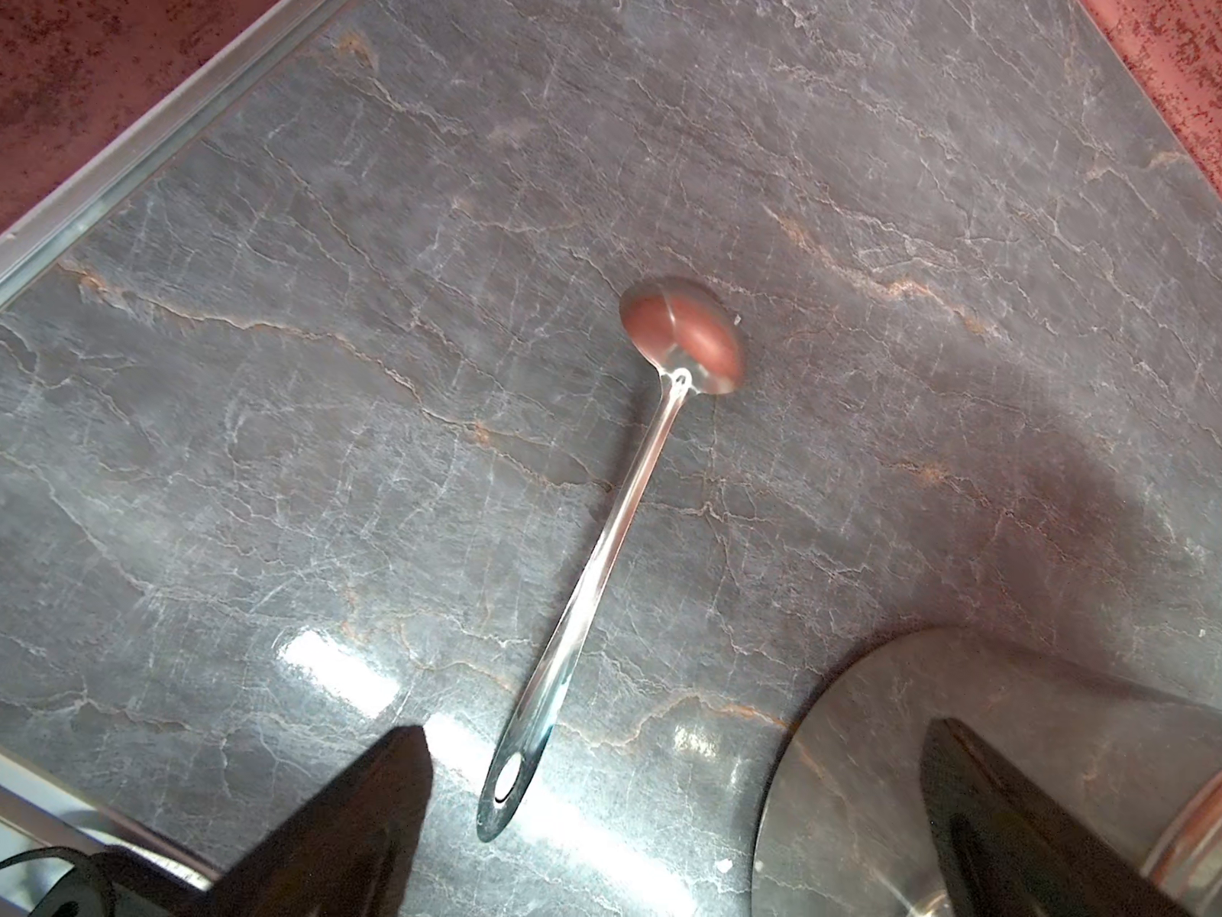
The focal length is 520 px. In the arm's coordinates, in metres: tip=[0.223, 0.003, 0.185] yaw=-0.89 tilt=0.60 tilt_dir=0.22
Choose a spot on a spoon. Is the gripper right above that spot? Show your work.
Spoon: at (606, 549)
Where the gripper would land: (578, 586)
Offset right in the picture ≈ 0.012 m
Offset up in the picture ≈ 0.018 m
Picture right, in the arm's axes = (cos(yaw), sin(yaw)) = (cos(-0.89), sin(-0.89)) = (0.629, -0.777)
Picture up, in the arm's axes = (-sin(yaw), cos(yaw)) = (0.777, 0.629)
Move = offset right × picture right + offset up × picture up = 0.012 × (0.629, -0.777) + 0.018 × (0.777, 0.629) = (0.022, 0.002) m
Goal = tip + move = (0.223, 0.003) + (0.022, 0.002) = (0.245, 0.005) m
Length of the move = √(0.022² + 0.002²) = 0.022 m
Lined up (within 0.02 m)? 0.022 ≥ 0.02, so no
